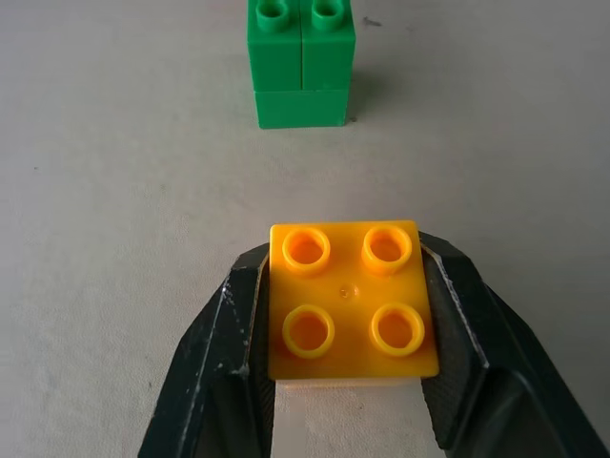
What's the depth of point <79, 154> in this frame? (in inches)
Roughly 5.4 inches

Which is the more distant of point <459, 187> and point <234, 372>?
Point <459, 187>

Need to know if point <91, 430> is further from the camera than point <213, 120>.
No

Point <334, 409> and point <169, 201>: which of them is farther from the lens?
Point <169, 201>

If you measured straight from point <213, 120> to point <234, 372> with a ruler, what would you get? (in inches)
Roughly 4.3 inches

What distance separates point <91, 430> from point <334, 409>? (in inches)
Roughly 2.7 inches

